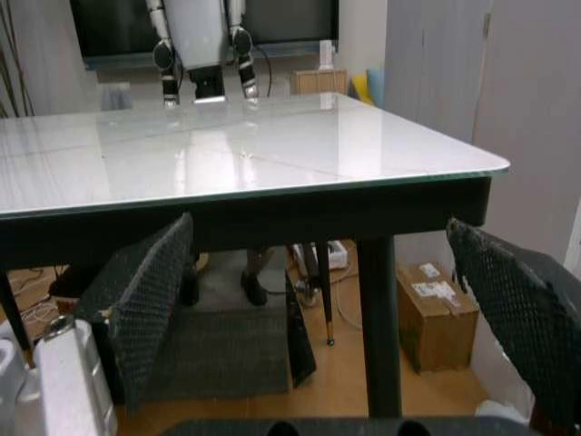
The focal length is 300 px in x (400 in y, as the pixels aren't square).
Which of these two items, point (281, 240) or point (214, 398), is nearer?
point (281, 240)

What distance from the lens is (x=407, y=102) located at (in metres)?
1.493

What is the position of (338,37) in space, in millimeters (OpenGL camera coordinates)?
(388, 1083, -2318)

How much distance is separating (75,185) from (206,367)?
87.2cm

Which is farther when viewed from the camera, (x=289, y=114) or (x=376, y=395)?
(x=289, y=114)

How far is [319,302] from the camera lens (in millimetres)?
1475

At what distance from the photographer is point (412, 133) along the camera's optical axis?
382 mm

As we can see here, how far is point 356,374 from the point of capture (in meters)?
1.132

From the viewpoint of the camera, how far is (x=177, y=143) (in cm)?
43.1

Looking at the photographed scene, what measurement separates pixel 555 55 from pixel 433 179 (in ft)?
2.579

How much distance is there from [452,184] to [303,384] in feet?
3.236

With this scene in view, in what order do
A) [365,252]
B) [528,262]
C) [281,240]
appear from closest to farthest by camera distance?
[528,262] → [281,240] → [365,252]

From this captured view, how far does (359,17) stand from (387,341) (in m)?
2.463

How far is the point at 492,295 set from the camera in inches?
3.79

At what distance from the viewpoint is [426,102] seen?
131.6cm

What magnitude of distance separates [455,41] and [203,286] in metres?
1.332

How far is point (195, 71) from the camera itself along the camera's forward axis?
3.363ft

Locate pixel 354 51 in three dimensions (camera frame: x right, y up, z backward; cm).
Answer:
(54.8, 106.0, -245.5)

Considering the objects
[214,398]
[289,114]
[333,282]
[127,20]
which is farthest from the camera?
[127,20]

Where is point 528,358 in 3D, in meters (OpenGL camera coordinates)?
(0.069, -0.030, -0.083)

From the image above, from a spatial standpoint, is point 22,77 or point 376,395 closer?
point 376,395

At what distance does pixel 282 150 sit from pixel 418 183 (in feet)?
0.526

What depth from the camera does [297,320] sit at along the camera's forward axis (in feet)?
4.144
